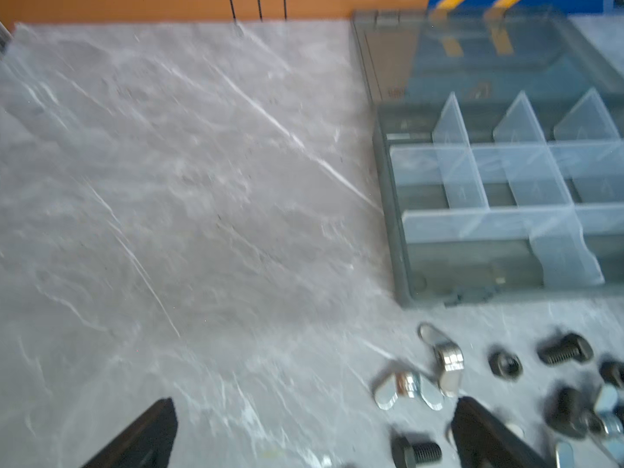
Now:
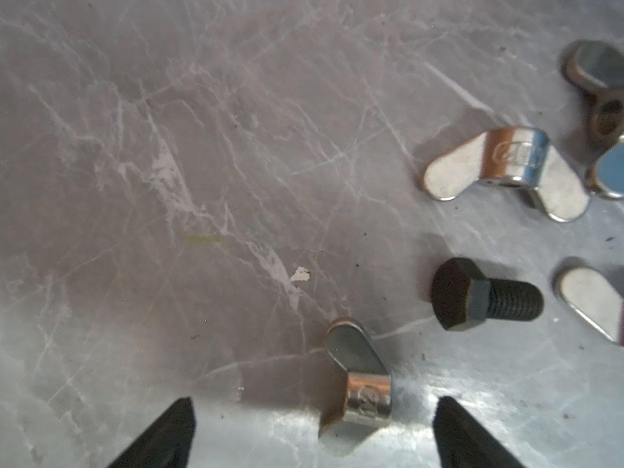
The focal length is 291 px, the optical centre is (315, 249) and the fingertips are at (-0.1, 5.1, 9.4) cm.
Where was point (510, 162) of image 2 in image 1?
[407, 390]
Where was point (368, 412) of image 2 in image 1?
out of view
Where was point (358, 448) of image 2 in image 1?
out of view
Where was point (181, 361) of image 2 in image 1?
out of view
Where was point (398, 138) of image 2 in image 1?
[359, 378]
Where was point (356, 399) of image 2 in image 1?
out of view
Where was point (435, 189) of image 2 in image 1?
[381, 404]
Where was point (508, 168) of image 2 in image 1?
[407, 393]
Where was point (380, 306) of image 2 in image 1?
out of view
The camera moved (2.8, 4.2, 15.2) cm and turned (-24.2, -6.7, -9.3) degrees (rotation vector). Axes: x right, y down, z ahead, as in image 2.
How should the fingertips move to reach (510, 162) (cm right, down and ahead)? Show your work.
Same point in image 1: (407, 390)
Lens distortion: small, but non-square pixels can throw off triangulation
Estimated depth ≈ 9.8 cm
Right of the camera ≈ 6.6 cm
Down from the camera ≈ -2.7 cm
From the fingertips = (right, down, depth) - fingertips = (6.6, -2.7, 9.8) - (-0.1, 5.1, 9.4) = (6.7, -7.8, 0.4) cm
Between the fingers? no
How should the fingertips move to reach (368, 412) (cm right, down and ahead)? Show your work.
Same point in image 1: out of view, so can't triangulate
Estimated depth ≈ 10.4 cm
Right of the camera ≈ 1.9 cm
Down from the camera ≈ 5.5 cm
From the fingertips = (right, down, depth) - fingertips = (1.9, 5.5, 10.4) - (-0.1, 5.1, 9.4) = (2.0, 0.4, 1.0) cm
Between the fingers? maybe
